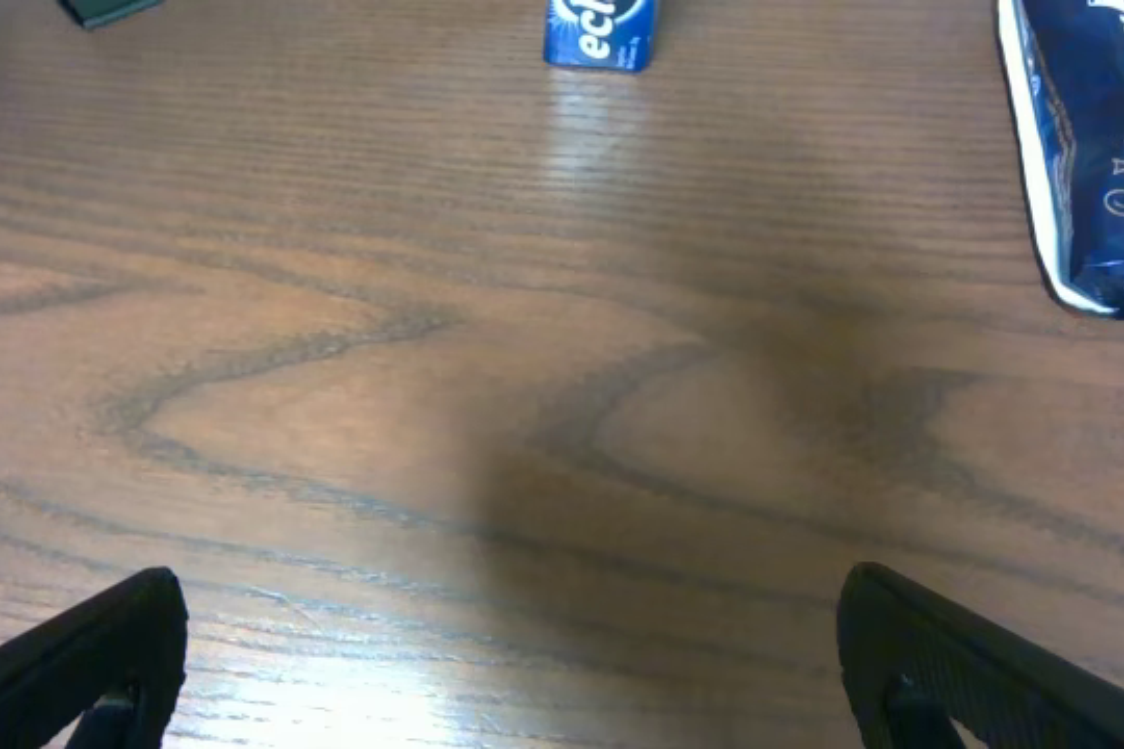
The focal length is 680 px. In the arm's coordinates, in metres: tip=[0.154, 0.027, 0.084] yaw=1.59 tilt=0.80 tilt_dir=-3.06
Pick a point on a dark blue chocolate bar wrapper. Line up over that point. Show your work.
Dark blue chocolate bar wrapper: at (1083, 82)
Where the gripper would land: (523, 626)
Gap right in the image ≈ 0.179 m
Gap up in the image ≈ 0.162 m
Image right, in the arm's axes = (cos(yaw), sin(yaw)) = (cos(1.59), sin(1.59)) = (-0.019, 1.000)
Image up, in the arm's axes = (-sin(yaw), cos(yaw)) = (-1.000, -0.019)
Move = gap right × image right + gap up × image up = 0.179 × (-0.019, 1.000) + 0.162 × (-1.000, -0.019) = (-0.165, 0.176) m
Target = tip + move = (0.154, 0.027) + (-0.165, 0.176) = (-0.011, 0.203) m
Distance to move = √((-0.165)² + 0.176²) = 0.241 m
Lined up before the move (within 0.02 m)? 0.241 ≥ 0.02, so no
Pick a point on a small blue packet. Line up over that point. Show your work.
Small blue packet: at (579, 42)
Where the gripper would land: (523, 626)
Gap right in the image ≈ 0.021 m
Gap up in the image ≈ 0.193 m
Image right, in the arm's axes = (cos(yaw), sin(yaw)) = (cos(1.59), sin(1.59)) = (-0.019, 1.000)
Image up, in the arm's axes = (-sin(yaw), cos(yaw)) = (-1.000, -0.019)
Move = gap right × image right + gap up × image up = 0.021 × (-0.019, 1.000) + 0.193 × (-1.000, -0.019) = (-0.193, 0.017) m
Target = tip + move = (0.154, 0.027) + (-0.193, 0.017) = (-0.039, 0.044) m
Distance to move = √((-0.193)² + 0.017²) = 0.194 m
Lined up before the move (within 0.02 m)? 0.194 ≥ 0.02, so no
